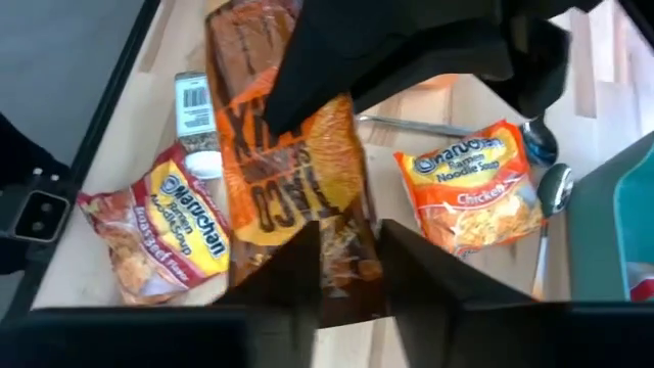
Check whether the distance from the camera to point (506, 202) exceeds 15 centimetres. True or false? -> True
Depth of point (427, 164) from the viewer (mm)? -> 310 millimetres
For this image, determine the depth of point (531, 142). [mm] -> 342 millimetres
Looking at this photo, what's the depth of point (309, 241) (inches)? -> 3.5 inches
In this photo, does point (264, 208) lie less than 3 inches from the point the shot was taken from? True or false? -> False
